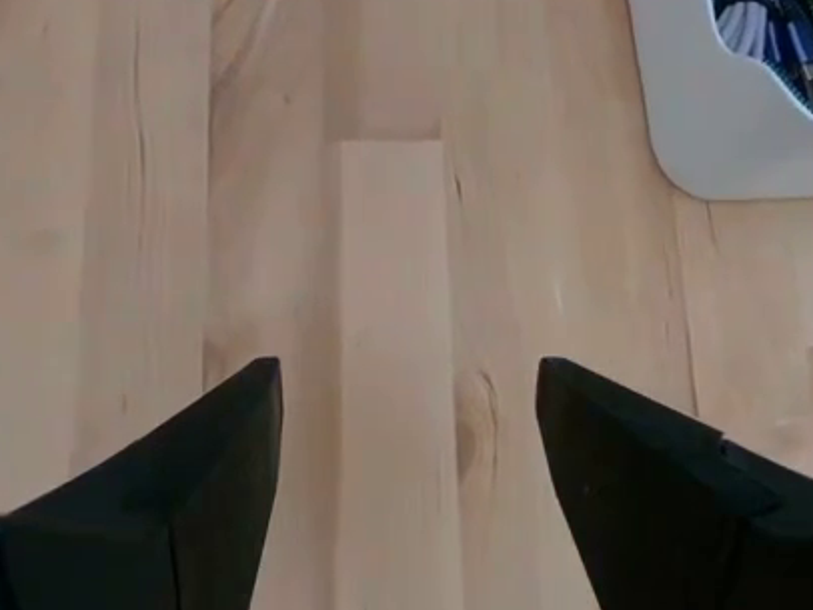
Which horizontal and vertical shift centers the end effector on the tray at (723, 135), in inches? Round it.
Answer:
4 inches right and 1 inch up, roughly.
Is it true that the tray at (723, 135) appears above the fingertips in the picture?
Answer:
Yes.
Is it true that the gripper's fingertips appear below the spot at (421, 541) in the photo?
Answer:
No.
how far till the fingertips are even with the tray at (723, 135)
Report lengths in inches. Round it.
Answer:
About 5 inches.
